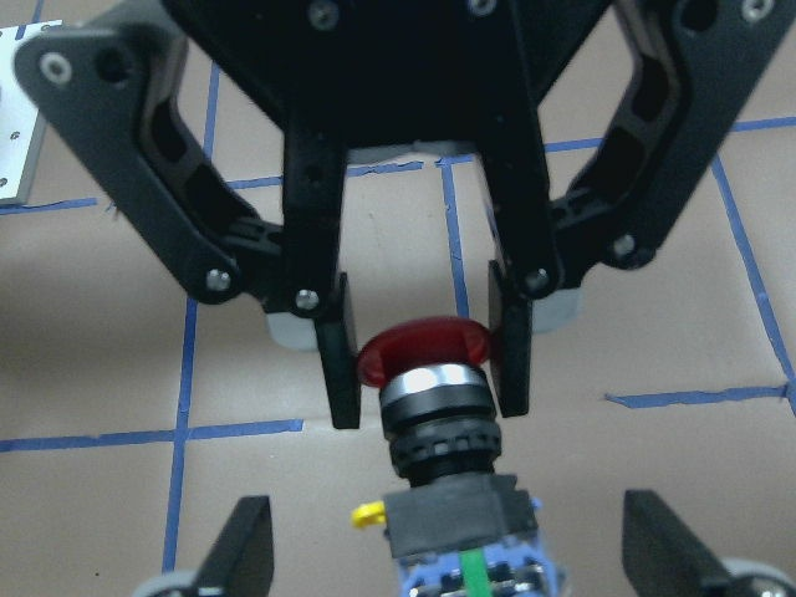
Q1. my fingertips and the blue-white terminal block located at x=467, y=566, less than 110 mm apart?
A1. yes

